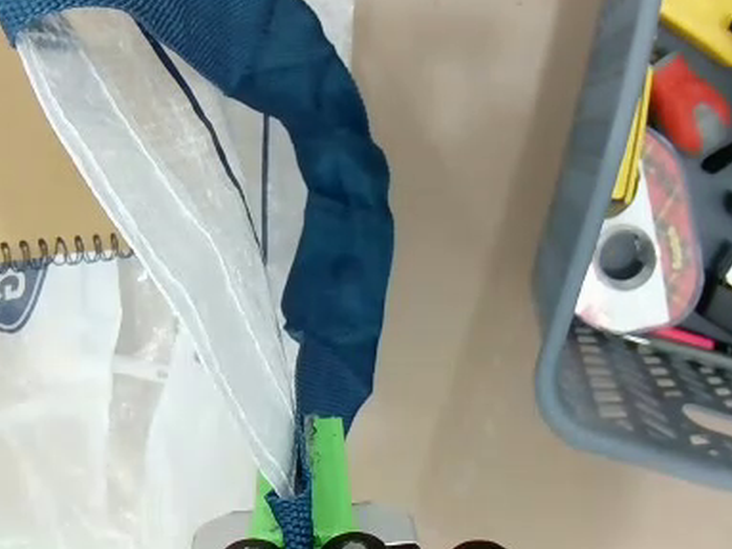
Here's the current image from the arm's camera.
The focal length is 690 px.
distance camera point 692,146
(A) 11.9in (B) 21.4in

A

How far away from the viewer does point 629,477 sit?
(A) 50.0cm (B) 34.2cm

B

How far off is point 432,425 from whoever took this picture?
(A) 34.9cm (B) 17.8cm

A

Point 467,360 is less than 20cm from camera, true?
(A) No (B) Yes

A

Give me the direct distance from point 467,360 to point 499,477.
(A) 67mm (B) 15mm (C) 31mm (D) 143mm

A

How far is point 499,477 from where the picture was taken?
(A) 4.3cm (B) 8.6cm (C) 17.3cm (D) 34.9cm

D

